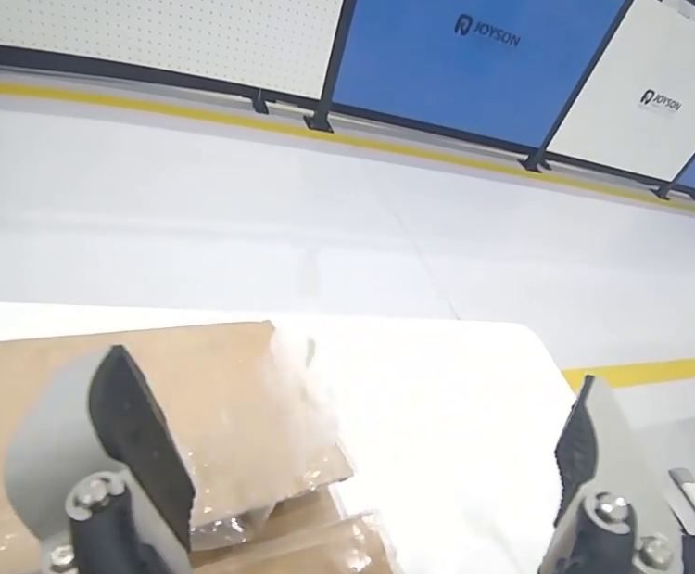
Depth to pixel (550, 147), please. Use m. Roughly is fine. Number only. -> 2.8
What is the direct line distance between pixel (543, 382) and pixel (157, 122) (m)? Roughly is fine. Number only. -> 1.9
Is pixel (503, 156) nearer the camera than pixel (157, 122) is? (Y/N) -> N.
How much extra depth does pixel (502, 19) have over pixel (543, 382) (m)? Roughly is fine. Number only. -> 1.7
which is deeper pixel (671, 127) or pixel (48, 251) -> pixel (671, 127)
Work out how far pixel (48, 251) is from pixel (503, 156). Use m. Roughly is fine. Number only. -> 2.5
